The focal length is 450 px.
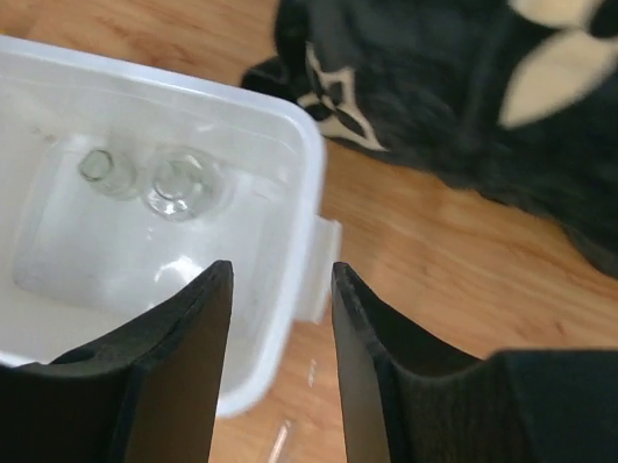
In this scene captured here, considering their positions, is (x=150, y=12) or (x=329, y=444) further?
(x=150, y=12)

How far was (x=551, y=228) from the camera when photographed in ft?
1.706

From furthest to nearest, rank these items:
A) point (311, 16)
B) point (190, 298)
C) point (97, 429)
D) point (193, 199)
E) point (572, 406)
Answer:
1. point (193, 199)
2. point (311, 16)
3. point (190, 298)
4. point (97, 429)
5. point (572, 406)

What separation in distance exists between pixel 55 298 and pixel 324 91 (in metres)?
0.361

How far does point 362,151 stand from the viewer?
1.639 feet

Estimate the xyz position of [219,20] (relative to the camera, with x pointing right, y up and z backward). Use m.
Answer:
(-0.108, 0.254, -0.529)

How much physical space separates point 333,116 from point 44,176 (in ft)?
1.077

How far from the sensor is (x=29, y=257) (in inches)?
19.16

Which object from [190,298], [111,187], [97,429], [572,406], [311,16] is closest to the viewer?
[572,406]

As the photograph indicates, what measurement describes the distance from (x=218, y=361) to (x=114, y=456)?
0.062 metres

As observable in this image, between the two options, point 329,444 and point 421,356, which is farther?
point 329,444

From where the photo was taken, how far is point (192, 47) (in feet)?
1.719

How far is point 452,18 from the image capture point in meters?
0.290

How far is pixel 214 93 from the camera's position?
0.334 m

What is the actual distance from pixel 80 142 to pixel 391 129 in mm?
347

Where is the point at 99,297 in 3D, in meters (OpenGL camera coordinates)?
(-0.226, -0.071, -0.486)

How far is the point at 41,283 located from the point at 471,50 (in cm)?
47.5

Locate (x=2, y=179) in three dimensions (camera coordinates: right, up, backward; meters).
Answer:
(-0.311, 0.053, -0.448)

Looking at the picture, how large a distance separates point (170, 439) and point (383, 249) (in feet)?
1.453

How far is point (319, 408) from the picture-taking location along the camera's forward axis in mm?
485

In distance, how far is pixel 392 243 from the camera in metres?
0.509

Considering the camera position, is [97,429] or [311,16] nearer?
[97,429]

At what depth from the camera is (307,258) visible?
33.4 cm
